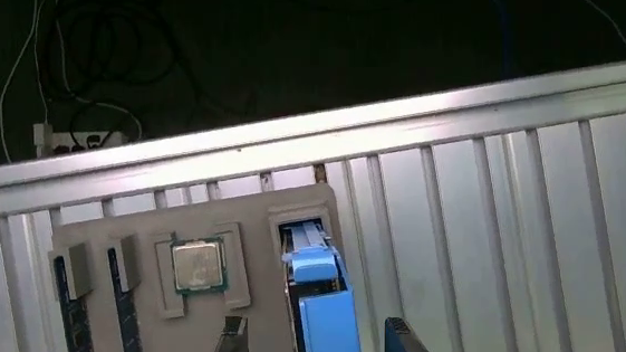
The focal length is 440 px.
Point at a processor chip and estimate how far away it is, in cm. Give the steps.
Position in the image: (199, 263)
Edge pixels: (174, 269), (223, 263)
Apparent size = √((223 − 174)² + (269 − 263)²) = 49 px
Real size ≈ 3.4 cm
Distance from the camera = focal length × real size ÷ apparent size = 440 × 3.4 ÷ 49 = 30.5 cm
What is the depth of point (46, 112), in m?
1.159
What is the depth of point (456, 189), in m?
0.324
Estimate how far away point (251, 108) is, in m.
1.144
